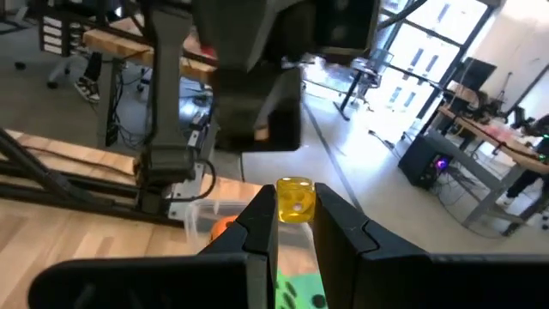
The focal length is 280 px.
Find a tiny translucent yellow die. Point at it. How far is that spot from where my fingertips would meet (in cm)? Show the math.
Where the fingertips would meet: pixel (300, 199), depth ≈ 10.9 cm
Tiny translucent yellow die: pixel (296, 196), depth ≈ 9.6 cm
Forward = object depth − fingertip depth = 9.6 − 10.9 = -1.3 cm
Right of the fingertips ≈ -0.3 cm
Down from the fingertips ≈ -0.3 cm
Distance = √(forward² + right² + down²) = √((-1.3)² + (-0.3)² + (-0.3)²) = 1.4 cm
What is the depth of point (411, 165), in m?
3.266
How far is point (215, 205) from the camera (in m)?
0.405
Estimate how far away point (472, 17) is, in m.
4.364
